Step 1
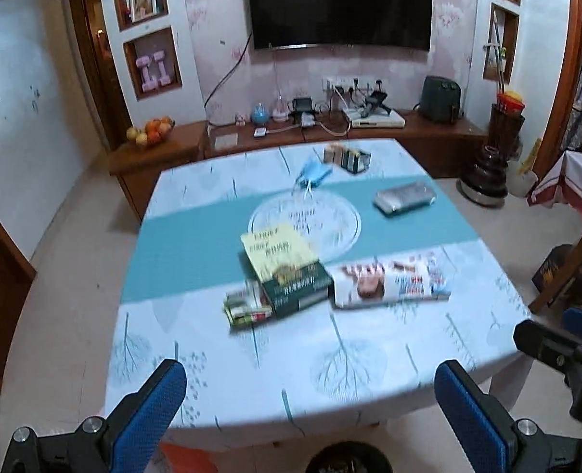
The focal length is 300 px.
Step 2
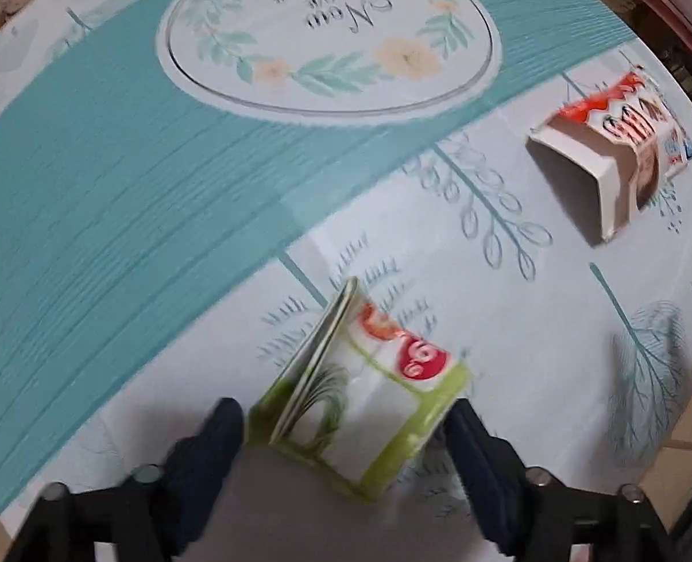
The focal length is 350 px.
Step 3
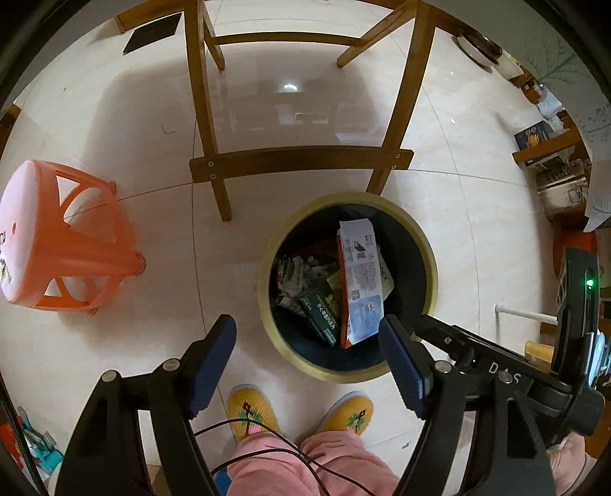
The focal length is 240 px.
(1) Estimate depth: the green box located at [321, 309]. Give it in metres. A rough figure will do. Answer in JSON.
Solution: {"estimate_m": 0.33}
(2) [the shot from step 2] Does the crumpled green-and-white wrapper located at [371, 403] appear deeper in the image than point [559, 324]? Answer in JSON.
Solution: {"estimate": false}
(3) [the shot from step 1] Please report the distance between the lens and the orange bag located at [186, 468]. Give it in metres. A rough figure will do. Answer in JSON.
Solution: {"estimate_m": 0.58}
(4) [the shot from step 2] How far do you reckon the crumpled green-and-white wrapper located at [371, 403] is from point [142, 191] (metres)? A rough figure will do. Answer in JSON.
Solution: {"estimate_m": 0.12}
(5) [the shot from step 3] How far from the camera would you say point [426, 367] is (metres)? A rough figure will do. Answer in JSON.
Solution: {"estimate_m": 0.07}
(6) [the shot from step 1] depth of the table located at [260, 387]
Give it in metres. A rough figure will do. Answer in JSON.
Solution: {"estimate_m": 0.32}
